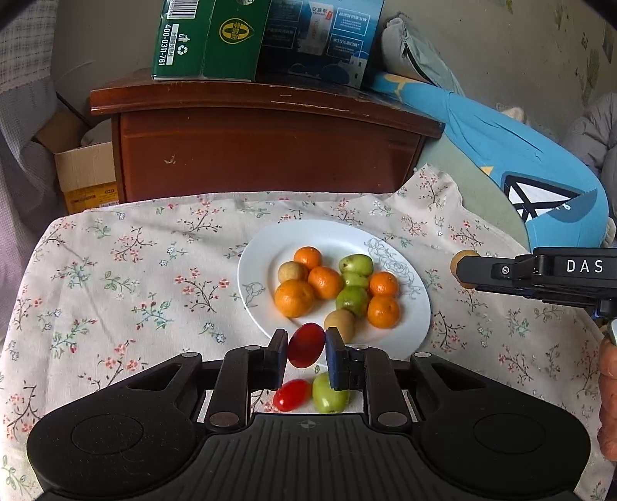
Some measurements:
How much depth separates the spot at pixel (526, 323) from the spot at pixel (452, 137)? approx. 8.1 centimeters
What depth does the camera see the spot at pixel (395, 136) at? approx. 39.0 centimeters
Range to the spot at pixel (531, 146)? approx. 26.4 centimeters
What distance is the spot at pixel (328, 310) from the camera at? approx. 26.9 centimeters
